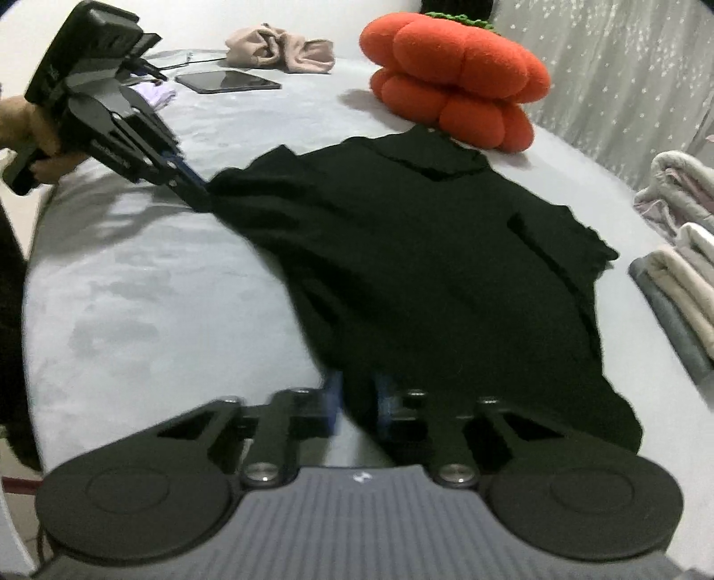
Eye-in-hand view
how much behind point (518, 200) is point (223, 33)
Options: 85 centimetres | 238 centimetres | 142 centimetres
85 centimetres
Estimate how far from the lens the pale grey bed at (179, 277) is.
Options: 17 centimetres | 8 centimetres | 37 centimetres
17 centimetres
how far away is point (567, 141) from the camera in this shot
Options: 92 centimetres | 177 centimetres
177 centimetres
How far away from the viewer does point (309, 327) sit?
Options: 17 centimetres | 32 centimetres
17 centimetres
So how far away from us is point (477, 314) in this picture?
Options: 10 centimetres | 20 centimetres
20 centimetres
